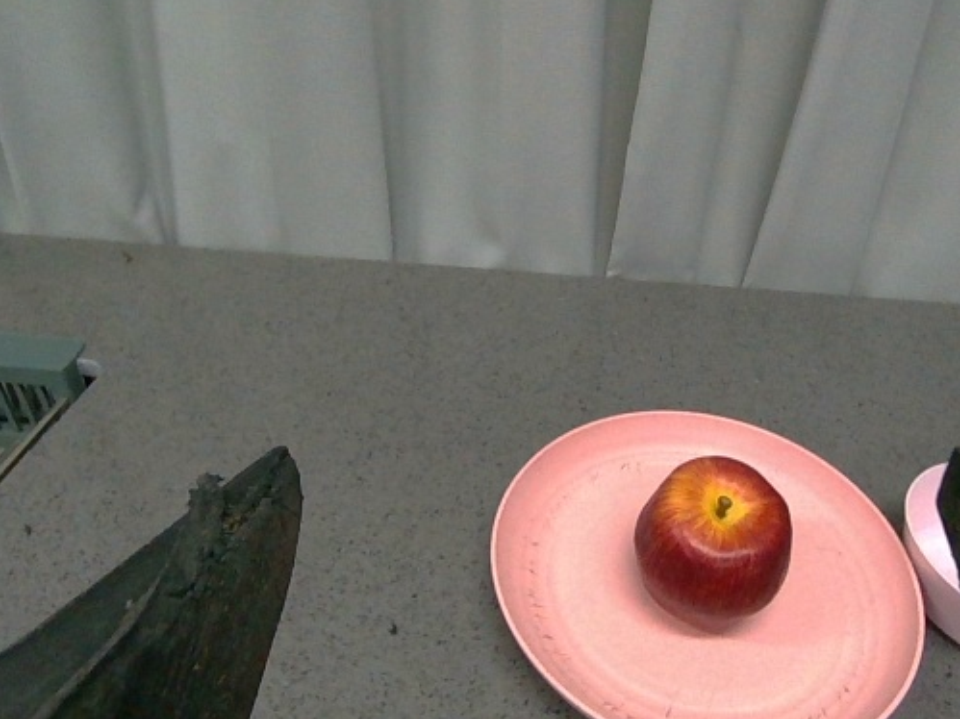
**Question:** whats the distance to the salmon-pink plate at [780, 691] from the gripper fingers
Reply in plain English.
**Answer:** Approximately 33.3 cm.

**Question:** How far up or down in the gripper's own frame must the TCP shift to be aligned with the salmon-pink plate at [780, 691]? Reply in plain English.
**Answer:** Go 27.3 cm down.

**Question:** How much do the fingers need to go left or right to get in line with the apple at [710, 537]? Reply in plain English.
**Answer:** About 7.2 cm to the right.

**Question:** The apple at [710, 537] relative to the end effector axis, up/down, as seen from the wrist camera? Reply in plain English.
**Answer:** 20.4 cm down.

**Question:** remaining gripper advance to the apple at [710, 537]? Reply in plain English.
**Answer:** The apple at [710, 537]: 19.2 cm.

